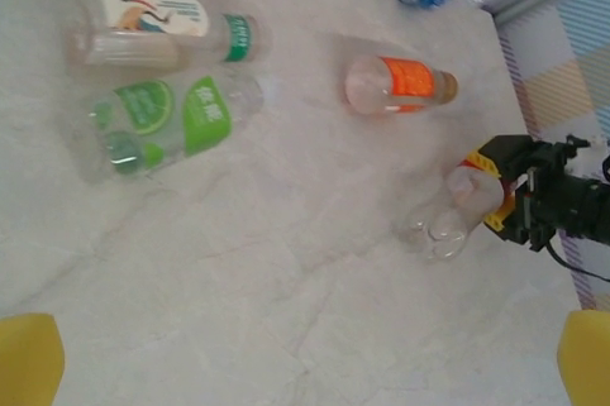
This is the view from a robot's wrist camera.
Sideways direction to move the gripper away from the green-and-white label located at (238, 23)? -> right
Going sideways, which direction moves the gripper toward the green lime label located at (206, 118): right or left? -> left
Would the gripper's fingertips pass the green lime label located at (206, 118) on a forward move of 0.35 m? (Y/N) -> Y
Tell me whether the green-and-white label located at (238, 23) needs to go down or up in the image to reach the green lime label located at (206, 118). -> down
